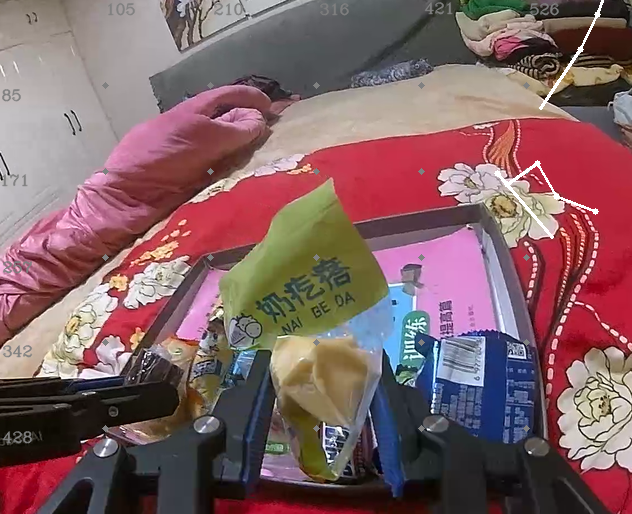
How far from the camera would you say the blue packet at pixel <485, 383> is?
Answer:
12.0 cm
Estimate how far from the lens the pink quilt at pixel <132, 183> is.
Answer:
71.9 cm
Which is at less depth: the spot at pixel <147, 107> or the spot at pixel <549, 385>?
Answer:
The spot at pixel <549, 385>
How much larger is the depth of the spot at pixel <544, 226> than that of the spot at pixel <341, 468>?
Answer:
15.1 cm
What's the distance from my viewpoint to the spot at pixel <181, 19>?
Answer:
193.4 cm
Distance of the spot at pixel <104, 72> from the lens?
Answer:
220.8 cm
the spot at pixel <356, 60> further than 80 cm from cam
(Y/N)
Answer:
Y
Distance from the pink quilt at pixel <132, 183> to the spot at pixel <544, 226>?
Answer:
80.5 cm
